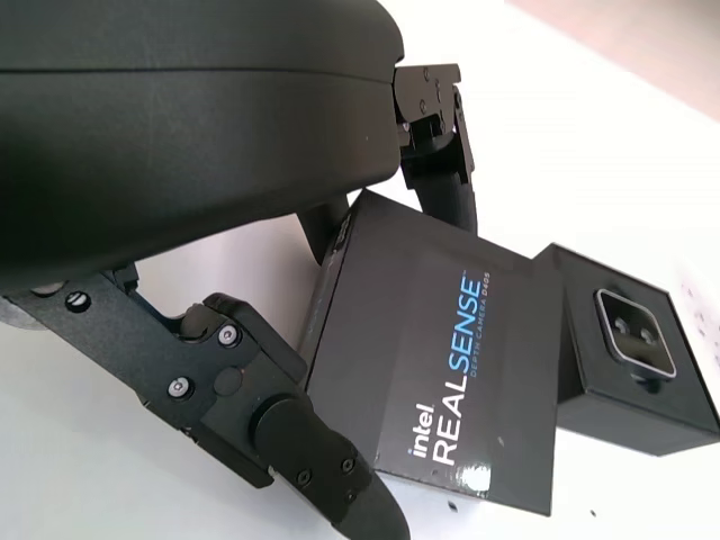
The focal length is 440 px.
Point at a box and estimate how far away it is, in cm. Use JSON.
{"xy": [654, 410], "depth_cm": 19.2}
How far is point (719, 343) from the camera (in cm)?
29.0
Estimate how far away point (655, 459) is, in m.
0.22
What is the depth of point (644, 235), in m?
0.32
